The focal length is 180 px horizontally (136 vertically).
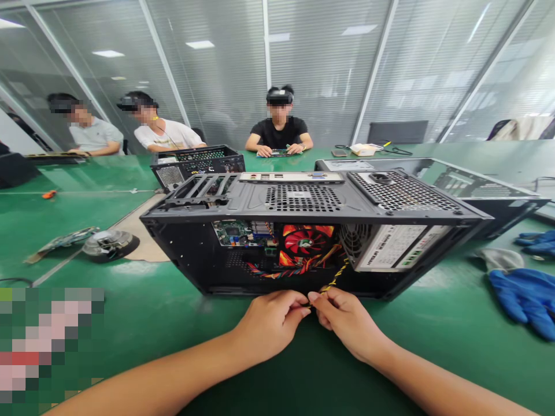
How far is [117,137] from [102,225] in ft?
5.819

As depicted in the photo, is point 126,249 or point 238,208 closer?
point 238,208

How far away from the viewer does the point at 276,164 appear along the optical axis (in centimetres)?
121.2

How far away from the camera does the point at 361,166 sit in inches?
25.11

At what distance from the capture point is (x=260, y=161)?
120.3cm

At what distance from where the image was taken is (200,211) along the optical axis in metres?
0.193

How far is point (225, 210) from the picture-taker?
0.192m

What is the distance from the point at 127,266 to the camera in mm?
408

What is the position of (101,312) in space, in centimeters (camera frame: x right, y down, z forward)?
(-34.6, 27.3, 32.4)

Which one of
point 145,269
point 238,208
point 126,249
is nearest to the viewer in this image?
point 238,208

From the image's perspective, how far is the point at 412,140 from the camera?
5.432 ft

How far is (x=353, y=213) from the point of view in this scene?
19.3 cm

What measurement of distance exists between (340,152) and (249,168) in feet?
2.087

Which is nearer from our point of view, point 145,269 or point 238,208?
point 238,208

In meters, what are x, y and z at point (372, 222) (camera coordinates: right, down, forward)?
(0.094, 0.019, 0.187)

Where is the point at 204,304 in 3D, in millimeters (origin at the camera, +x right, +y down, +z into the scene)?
(-137, 240, 323)

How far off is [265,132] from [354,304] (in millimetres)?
1557

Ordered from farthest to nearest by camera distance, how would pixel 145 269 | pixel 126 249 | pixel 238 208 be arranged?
pixel 126 249 → pixel 145 269 → pixel 238 208

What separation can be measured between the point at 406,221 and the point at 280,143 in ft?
5.000

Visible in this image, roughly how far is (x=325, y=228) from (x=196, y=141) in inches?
67.60

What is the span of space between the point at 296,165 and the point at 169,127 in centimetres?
123.4

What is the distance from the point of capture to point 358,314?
26.0cm
